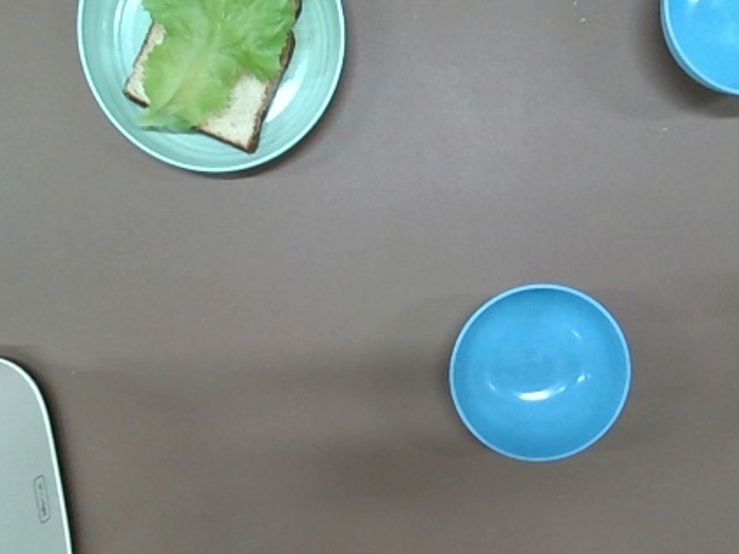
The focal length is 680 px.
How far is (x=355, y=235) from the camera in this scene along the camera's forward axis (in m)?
0.546

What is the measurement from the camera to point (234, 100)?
52.9cm

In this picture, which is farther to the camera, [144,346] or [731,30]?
[144,346]

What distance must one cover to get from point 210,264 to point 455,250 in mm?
197

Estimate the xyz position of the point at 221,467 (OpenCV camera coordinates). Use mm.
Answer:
(-125, 162, 574)

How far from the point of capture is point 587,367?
20.38 inches

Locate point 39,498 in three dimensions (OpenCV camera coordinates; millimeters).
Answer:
(-260, 176, 541)

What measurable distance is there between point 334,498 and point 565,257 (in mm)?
278

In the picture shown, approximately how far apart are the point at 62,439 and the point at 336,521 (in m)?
0.244

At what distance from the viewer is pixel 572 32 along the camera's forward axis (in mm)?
517

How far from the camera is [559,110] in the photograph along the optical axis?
1.715 feet

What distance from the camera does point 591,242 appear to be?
529 mm

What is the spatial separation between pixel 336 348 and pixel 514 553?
23.2cm

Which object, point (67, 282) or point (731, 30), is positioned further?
point (67, 282)

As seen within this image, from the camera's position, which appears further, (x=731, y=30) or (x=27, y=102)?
(x=27, y=102)

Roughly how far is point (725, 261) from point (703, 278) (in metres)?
0.022

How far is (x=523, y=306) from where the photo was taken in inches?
20.53

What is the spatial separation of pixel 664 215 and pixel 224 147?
0.348m

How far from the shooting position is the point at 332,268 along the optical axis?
550 mm

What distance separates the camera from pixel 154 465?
0.580 metres

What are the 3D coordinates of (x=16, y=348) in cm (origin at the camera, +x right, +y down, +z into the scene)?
(-29.3, 6.1, 58.1)
